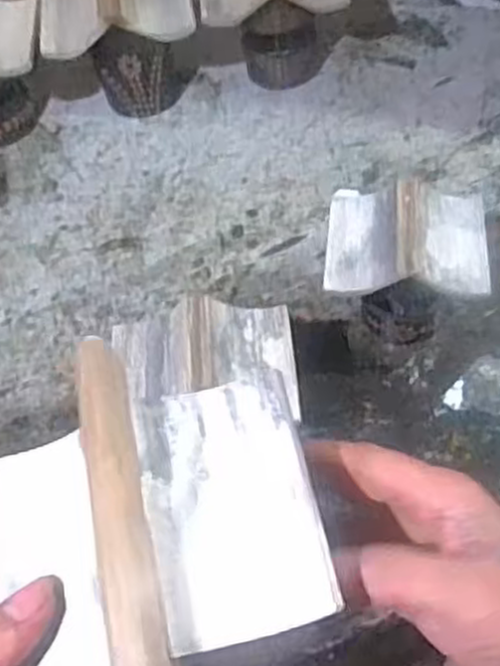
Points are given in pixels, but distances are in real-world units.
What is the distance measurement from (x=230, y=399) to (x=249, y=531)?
0.056 metres

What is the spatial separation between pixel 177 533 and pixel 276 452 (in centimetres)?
4.8

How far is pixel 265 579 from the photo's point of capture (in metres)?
0.282

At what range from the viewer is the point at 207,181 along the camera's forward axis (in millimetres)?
768

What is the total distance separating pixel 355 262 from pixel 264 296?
0.130m

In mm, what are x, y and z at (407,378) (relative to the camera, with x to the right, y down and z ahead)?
(129, 36, 607)

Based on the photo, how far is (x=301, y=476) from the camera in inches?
11.72

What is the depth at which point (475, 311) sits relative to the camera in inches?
25.10

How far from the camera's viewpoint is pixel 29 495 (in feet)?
1.096

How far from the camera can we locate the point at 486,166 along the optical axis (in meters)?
0.731

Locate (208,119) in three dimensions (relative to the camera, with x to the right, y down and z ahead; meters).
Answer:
(-0.040, -0.228, 0.821)

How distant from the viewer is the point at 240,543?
28.9cm

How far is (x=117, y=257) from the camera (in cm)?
72.3

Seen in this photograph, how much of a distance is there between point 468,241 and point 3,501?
38.5 centimetres

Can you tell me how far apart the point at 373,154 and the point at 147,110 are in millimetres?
247

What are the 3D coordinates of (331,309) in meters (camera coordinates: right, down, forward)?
(0.074, -0.021, 0.659)

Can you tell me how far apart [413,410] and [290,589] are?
33.0cm

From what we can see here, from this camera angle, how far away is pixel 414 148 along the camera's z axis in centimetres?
76.1
